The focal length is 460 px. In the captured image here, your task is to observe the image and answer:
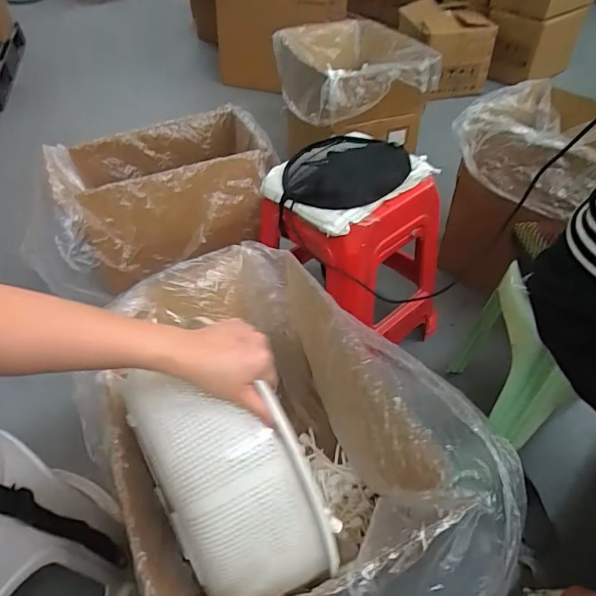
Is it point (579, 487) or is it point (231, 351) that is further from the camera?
point (579, 487)

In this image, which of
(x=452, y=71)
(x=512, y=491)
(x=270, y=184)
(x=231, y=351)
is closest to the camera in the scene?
(x=231, y=351)

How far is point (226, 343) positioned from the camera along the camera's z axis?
440 mm

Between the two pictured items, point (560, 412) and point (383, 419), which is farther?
point (560, 412)

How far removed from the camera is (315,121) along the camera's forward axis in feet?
4.594

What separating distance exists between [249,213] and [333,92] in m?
0.461

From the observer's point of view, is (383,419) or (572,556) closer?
(383,419)

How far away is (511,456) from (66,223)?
88.1 centimetres

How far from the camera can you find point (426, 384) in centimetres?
59.1

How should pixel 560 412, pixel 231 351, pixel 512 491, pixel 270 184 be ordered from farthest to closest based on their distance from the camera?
pixel 560 412 → pixel 270 184 → pixel 512 491 → pixel 231 351

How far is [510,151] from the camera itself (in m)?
0.998

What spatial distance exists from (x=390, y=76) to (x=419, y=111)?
0.241m

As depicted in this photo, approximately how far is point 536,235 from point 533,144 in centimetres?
25.0

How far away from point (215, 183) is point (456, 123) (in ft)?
2.029

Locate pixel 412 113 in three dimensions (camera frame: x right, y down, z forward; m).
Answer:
(0.361, -0.582, 1.453)

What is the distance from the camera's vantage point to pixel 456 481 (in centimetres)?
48.6

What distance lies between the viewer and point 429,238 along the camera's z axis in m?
1.000

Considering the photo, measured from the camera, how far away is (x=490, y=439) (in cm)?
51.6

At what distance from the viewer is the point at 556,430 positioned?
1070mm

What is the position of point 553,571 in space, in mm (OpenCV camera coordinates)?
(532, 568, 960)

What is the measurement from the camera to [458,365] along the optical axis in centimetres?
111.6

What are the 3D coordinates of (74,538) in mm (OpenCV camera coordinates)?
(-309, 332, 638)

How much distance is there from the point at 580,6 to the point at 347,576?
8.867ft
